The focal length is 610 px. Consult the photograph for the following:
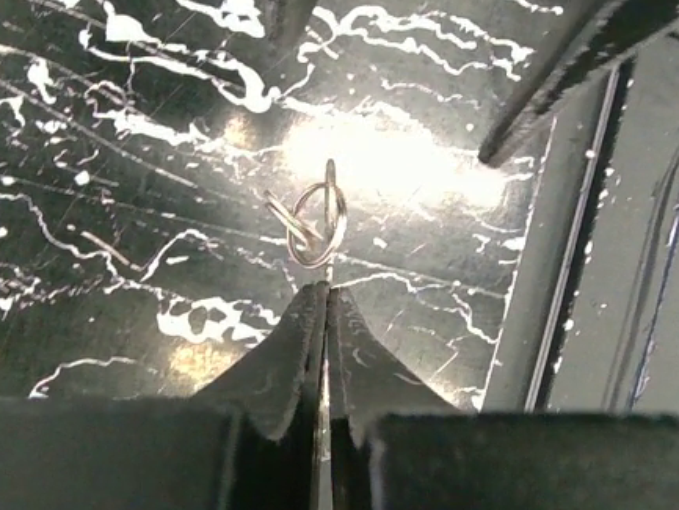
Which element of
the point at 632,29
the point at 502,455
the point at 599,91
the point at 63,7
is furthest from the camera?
the point at 599,91

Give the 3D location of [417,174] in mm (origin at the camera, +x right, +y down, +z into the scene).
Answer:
(46, -47, 357)

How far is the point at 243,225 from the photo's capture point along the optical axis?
0.338 m

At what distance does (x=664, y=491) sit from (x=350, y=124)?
12.73 inches

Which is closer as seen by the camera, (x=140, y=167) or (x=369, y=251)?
(x=140, y=167)

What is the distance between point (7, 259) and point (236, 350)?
10.42 inches

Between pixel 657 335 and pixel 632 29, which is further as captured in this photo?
pixel 657 335

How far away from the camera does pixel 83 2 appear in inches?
11.94

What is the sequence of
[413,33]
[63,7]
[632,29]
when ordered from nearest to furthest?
[632,29] → [63,7] → [413,33]

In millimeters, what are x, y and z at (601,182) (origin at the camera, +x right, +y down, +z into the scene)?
(166, -46, 386)

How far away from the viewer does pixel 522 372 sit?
15.61 inches

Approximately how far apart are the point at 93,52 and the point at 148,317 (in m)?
0.143

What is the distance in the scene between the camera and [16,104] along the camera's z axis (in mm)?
303

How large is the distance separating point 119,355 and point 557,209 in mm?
276

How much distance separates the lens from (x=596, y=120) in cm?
38.8

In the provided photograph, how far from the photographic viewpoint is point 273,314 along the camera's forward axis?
11.9cm

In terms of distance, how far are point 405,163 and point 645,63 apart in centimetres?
16.9

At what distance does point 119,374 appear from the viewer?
33.5cm

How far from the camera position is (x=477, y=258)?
1.224ft

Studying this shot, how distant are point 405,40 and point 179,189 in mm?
152

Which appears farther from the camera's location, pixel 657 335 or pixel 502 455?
pixel 657 335

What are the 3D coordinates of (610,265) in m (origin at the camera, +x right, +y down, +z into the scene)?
(0.174, 0.007, 0.394)

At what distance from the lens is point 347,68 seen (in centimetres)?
33.8
